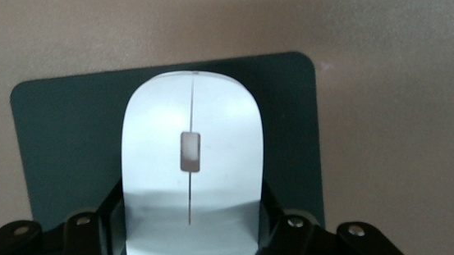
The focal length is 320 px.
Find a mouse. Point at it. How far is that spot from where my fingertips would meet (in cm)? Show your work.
Where the fingertips would meet: at (193, 201), depth: about 16.4 cm
Mouse: at (193, 139), depth: about 11.9 cm
Ahead = object depth - fingertip depth = 11.9 - 16.4 = -4.5 cm
Right of the fingertips: about 0.3 cm
Down from the fingertips: about -4.0 cm
Straight-line distance = sqrt(ahead^2 + right^2 + down^2) = sqrt((-4.5)^2 + 0.3^2 + (-4.0)^2) = 6.0 cm
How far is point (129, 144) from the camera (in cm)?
12.1
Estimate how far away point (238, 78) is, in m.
0.17
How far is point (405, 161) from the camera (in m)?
0.17
